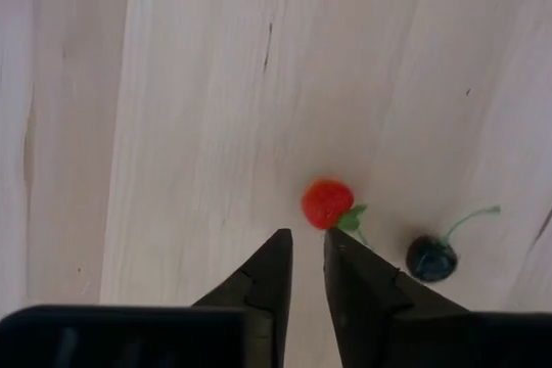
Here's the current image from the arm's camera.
> What is the projected distance from the fingertips to the red strawberry at x=327, y=204 along the approach direction? No need to be exact.
0.06 metres.
> What is the projected distance from the fingertips to the green stem at x=473, y=216 along the approach direction? No need to be exact.
0.06 metres.
> The red strawberry at x=327, y=204 left of the gripper? True or false?
False.
> In order to align with the green stem at x=473, y=216, should the arm translate left or right?
Right.
